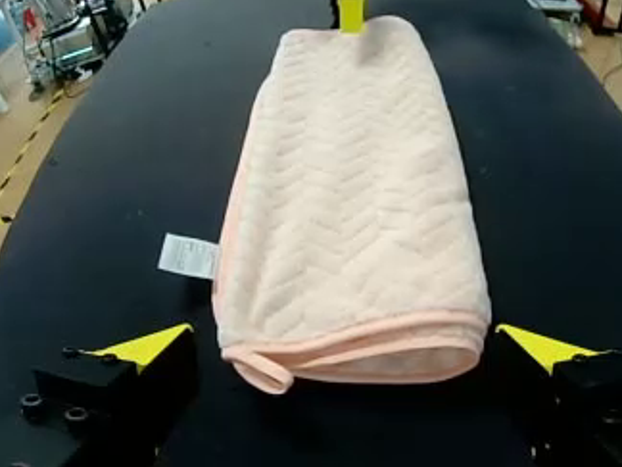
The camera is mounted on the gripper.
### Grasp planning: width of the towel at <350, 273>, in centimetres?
16.4 centimetres

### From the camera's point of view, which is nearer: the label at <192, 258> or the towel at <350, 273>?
the towel

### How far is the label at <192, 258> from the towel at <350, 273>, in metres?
0.123 metres

